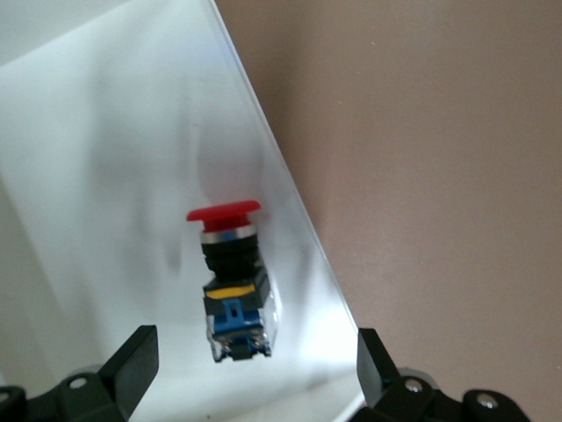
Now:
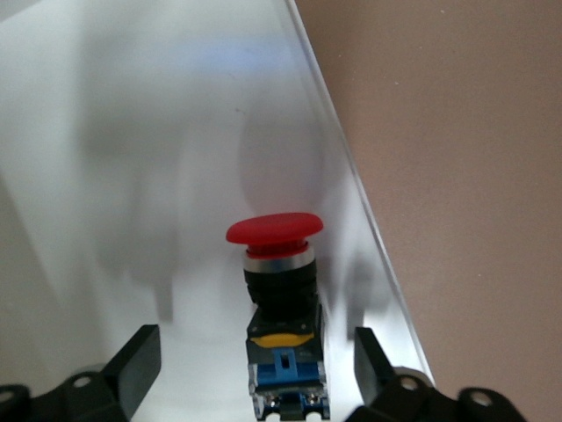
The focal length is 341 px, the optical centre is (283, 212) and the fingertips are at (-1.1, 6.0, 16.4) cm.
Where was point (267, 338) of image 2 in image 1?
[217, 291]
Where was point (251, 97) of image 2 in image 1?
[204, 114]
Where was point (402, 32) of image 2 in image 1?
[342, 61]
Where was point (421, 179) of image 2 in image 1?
[364, 181]
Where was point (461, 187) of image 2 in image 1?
[400, 186]
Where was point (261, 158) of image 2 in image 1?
[214, 161]
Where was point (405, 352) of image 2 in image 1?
[337, 312]
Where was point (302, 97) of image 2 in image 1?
[244, 114]
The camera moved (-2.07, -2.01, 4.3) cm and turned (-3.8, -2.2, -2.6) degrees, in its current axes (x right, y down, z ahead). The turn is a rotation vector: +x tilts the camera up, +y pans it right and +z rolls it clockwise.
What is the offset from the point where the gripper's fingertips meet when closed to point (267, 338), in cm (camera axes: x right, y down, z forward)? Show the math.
Same point in image 1: (217, 291)
Lens distortion: small
Without the rotation = (217, 291) rotated by (3.8, 2.2, 2.6) degrees = (228, 264)
Parallax in y = 264 - 338 = -74 px
Pixels from centre = 264 - 212 = 52 px
Depth = (focal length * move down - pixels from centre * move ahead) / parallax = (341 * (-2.01) - 52 * 4.3) / (-74) = (-685.41 - 223.6) / (-74) = -909.01 / (-74) = 12.3 cm
Right of the camera = (x - centre x) * depth / focal length = (267 - 283) * 12.3 / 341 = -0.6 cm
Down from the camera = (y - centre y) * depth / focal length = (338 - 212) * 12.3 / 341 = 4.5 cm
From the fingertips = (right, down, depth) - fingertips = (-0.6, 4.5, 12.3) - (-1.1, 6.0, 16.4) = (0.5, -1.5, -4.1) cm
Between the fingers? no
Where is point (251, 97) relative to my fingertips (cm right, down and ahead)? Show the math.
Same point in image 1: (204, 114)
Lens distortion: small
Without the rotation = (204, 114) rotated by (3.8, 2.2, 2.6) degrees = (221, 87)
Parallax in x = 221 - 251 = -30 px
Pixels from centre = 221 - 283 = -62 px
Depth = (focal length * move right - pixels from centre * move ahead) / parallax = (341 * (-2.07) - (-62) * 4.3) / (-30) = (-705.87 - (-266.6)) / (-30) = -439.27 / (-30) = 14.6 cm
Right of the camera = (x - centre x) * depth / focal length = (251 - 283) * 14.6 / 341 = -1.4 cm
Down from the camera = (y - centre y) * depth / focal length = (97 - 212) * 14.6 / 341 = -4.9 cm
From the fingertips = (right, down, depth) - fingertips = (-1.4, -4.9, 14.6) - (-1.1, 6.0, 16.4) = (-0.3, -10.9, -1.8) cm
Between the fingers? no
